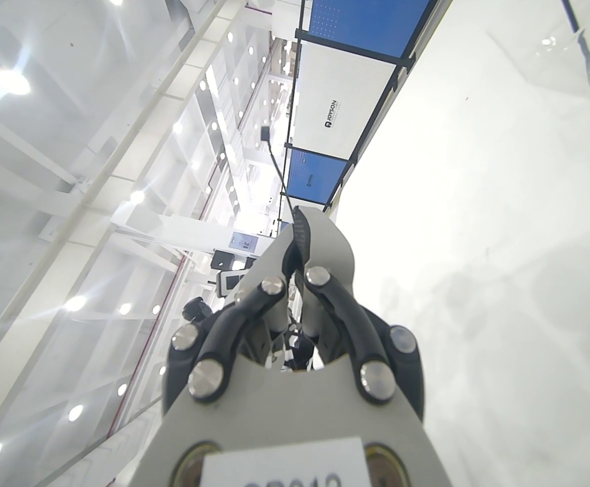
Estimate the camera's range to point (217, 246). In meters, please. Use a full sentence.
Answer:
Along the camera's viewing axis, point (217, 246) is 3.96 m out.
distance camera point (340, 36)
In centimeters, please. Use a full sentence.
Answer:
Looking through the camera, point (340, 36) is about 142 cm away.
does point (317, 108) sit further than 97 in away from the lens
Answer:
No.
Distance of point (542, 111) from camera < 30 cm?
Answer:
Yes.
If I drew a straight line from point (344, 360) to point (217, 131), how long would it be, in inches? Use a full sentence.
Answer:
The distance from point (344, 360) to point (217, 131) is 240 in.
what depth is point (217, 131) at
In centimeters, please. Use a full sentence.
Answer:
Point (217, 131) sits 519 cm from the camera.
